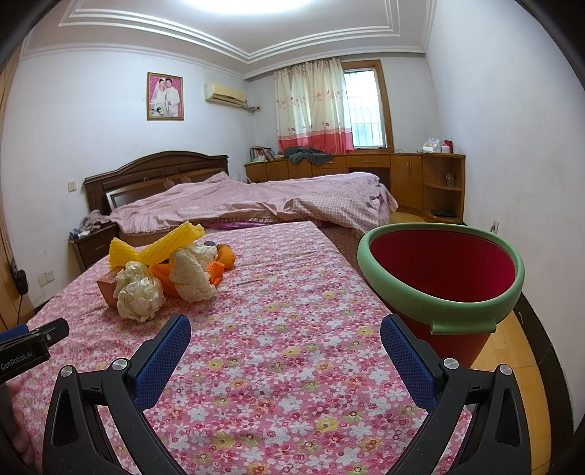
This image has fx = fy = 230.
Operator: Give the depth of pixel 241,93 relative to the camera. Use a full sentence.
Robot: The photo places pixel 241,93 at a depth of 3.02 m.
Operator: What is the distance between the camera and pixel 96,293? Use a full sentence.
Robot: The photo places pixel 96,293 at a depth of 0.27 m.
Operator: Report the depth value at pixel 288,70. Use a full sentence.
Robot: Along the camera's viewing axis, pixel 288,70 is 2.88 m out.
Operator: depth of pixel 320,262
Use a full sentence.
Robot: Pixel 320,262 appears at a camera distance of 0.30 m.
